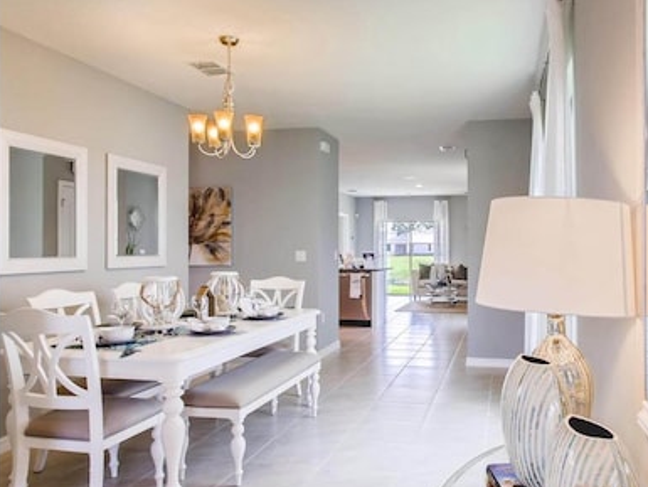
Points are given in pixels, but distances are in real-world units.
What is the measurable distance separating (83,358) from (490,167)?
13.9 feet

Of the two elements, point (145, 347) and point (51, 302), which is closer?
point (145, 347)

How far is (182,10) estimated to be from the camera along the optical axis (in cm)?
323

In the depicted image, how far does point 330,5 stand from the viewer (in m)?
3.07

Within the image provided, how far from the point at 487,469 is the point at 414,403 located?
3032 millimetres

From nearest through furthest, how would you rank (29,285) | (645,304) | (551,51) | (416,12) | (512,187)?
(645,304) < (551,51) < (416,12) < (29,285) < (512,187)

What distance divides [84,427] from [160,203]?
9.09 feet

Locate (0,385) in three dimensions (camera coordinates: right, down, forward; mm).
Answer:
(-1856, 824, 3597)

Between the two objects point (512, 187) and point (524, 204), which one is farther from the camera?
point (512, 187)

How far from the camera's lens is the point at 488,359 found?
5.54 m

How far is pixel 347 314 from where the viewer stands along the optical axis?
344 inches

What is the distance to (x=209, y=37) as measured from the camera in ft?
11.9

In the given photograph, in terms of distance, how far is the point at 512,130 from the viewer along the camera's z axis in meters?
5.50

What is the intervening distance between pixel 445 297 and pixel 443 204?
3.10 m

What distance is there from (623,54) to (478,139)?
4.35 meters

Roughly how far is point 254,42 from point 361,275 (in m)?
5.31

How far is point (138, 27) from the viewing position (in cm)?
351

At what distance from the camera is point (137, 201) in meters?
4.80

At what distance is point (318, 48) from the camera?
12.2 feet

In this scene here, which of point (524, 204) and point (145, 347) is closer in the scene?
point (524, 204)

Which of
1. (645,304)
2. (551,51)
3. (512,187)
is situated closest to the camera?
(645,304)

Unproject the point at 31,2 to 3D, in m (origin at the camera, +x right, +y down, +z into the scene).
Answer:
(-1.50, -1.25, 3.21)

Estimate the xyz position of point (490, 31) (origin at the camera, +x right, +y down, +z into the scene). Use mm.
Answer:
(993, -1262, 3317)
